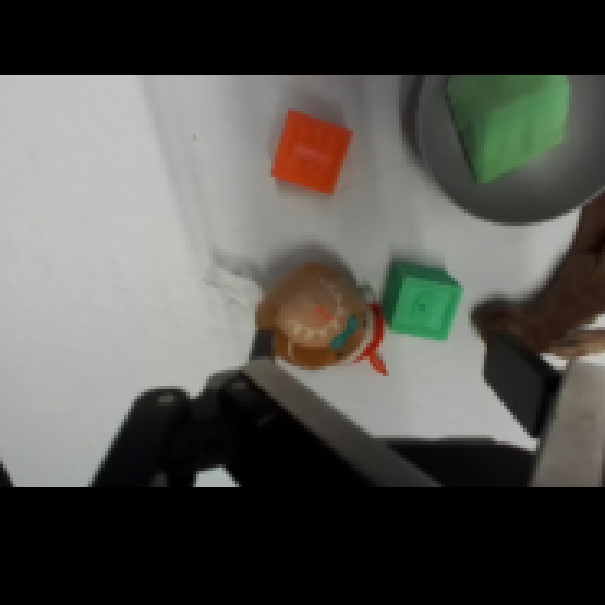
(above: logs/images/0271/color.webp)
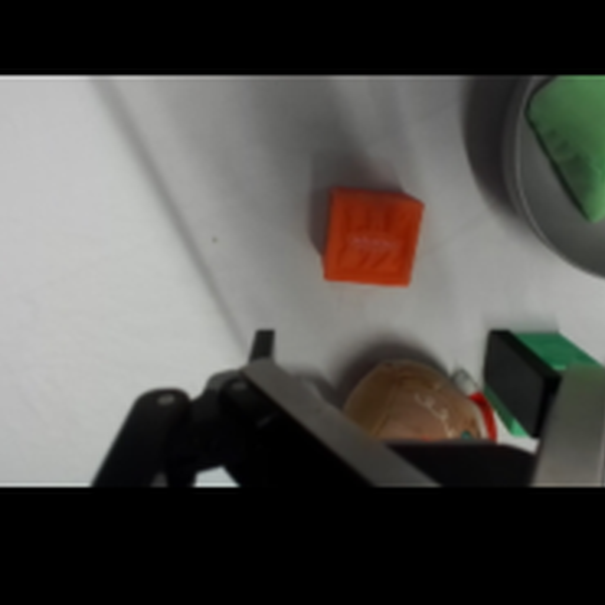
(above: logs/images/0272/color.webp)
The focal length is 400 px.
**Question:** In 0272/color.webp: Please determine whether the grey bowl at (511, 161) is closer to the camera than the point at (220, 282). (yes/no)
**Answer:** Yes.

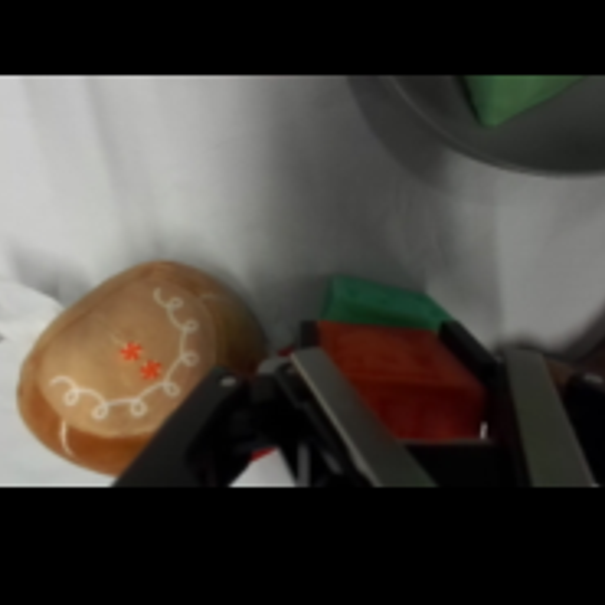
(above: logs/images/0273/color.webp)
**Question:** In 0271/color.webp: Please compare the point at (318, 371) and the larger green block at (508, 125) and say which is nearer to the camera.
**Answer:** The larger green block at (508, 125) is closer.

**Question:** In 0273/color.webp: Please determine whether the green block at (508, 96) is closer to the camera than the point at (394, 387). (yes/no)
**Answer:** No.

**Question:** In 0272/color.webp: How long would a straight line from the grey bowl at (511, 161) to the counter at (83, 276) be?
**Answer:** 31.5 cm

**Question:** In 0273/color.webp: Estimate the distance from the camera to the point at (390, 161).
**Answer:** The camera is 21.1 cm from the point at (390, 161).

